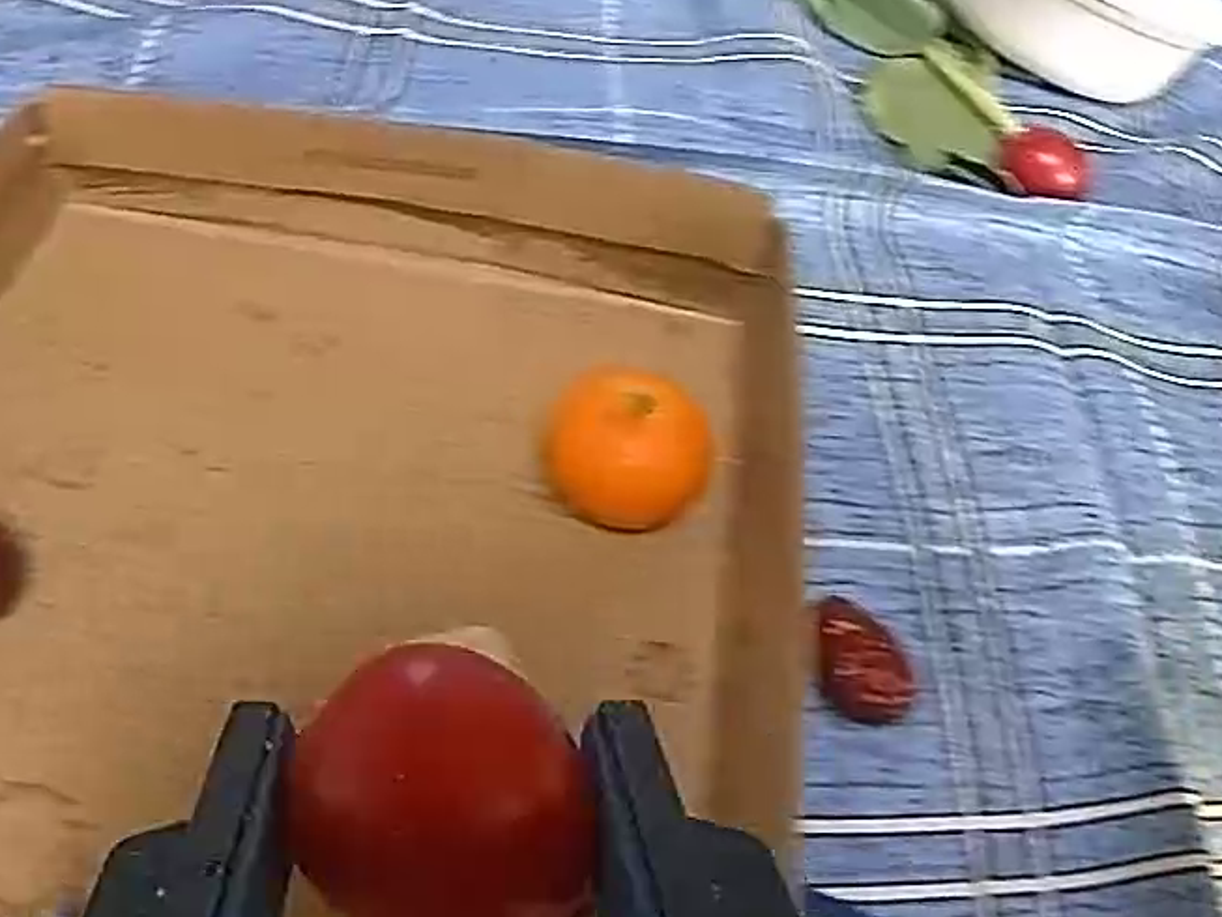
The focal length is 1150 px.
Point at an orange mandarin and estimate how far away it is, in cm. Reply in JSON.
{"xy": [629, 451], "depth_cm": 23.5}
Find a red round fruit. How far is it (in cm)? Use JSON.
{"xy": [442, 798], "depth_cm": 9.9}
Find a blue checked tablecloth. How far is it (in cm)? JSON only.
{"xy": [1103, 521], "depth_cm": 26.0}
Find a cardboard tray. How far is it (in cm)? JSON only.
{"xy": [392, 221], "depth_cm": 30.1}
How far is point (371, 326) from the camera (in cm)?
28.8
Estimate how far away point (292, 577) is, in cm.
23.8
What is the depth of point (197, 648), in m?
0.225
